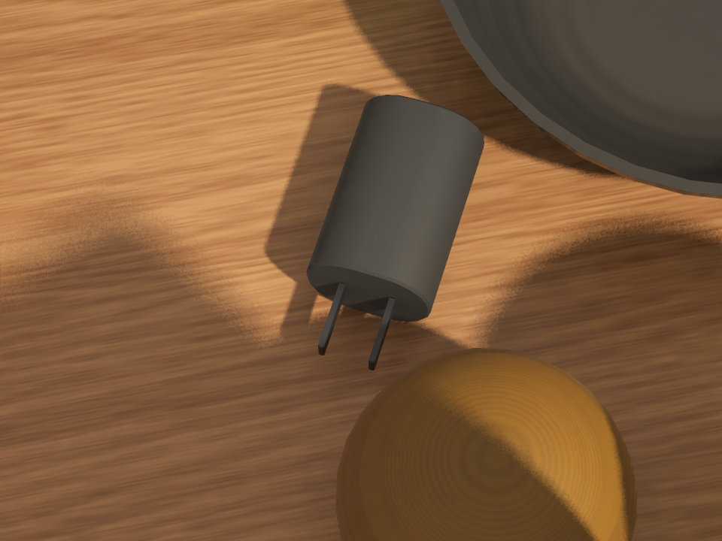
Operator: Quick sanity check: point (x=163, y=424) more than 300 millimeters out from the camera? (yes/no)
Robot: yes
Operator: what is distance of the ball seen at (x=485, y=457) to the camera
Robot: roughly 368 millimeters
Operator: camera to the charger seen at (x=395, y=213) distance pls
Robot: roughly 430 millimeters
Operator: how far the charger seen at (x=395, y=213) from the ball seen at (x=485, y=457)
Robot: roughly 83 millimeters
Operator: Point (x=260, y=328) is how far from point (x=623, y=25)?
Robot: roughly 127 millimeters
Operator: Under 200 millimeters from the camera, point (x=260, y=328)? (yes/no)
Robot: no
